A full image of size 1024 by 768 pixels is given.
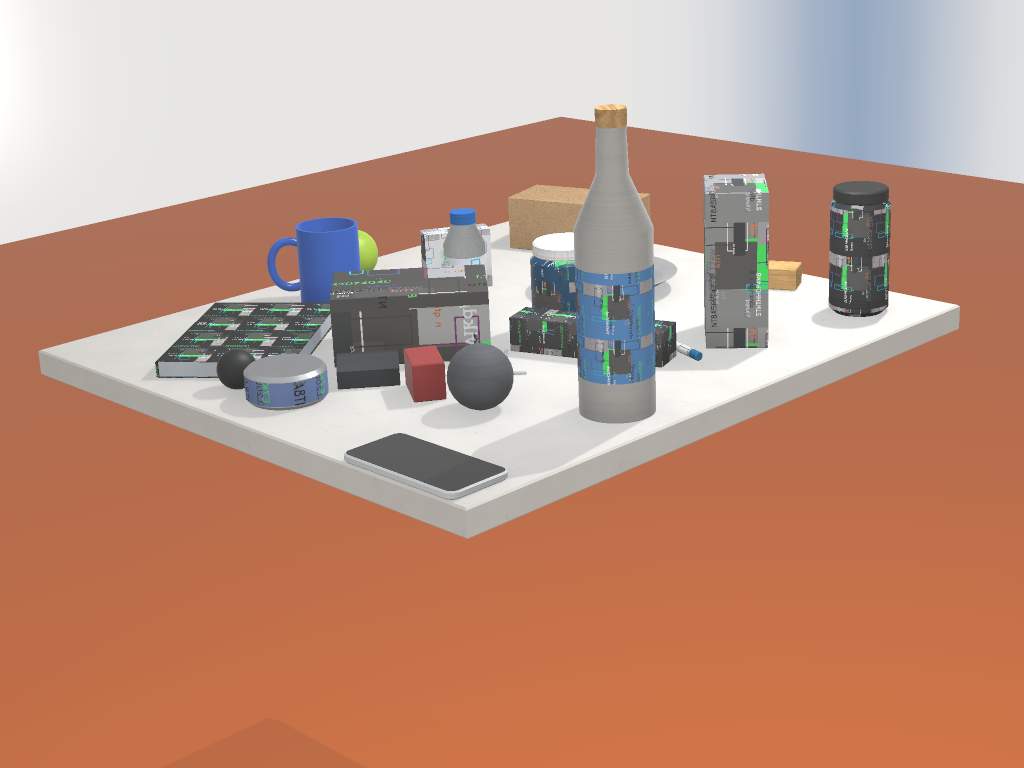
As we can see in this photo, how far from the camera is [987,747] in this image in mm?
2936

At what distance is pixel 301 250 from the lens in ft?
7.012

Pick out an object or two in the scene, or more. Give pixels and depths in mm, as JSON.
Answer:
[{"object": "ball", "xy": [480, 376], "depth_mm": 1756}, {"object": "jar", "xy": [859, 248], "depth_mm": 2006}]

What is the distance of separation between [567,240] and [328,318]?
29.6cm

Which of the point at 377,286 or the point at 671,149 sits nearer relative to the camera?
the point at 377,286

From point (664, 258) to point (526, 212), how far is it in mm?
195

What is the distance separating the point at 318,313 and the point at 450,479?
527 millimetres

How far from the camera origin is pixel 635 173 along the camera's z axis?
710.2cm

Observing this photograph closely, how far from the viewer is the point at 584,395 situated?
1.753 metres

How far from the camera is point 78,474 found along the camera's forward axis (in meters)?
4.260

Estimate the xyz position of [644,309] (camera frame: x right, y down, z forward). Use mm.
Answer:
(126, -71, 1716)

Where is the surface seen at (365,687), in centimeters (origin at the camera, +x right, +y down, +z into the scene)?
(-26.2, 54.2, 321.4)

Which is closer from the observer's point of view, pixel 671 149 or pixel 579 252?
pixel 579 252

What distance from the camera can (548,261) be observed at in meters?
1.970

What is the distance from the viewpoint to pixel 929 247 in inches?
231.31

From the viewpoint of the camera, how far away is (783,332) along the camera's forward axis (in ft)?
6.544

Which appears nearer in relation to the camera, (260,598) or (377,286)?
(377,286)

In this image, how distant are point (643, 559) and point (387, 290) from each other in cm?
184.4
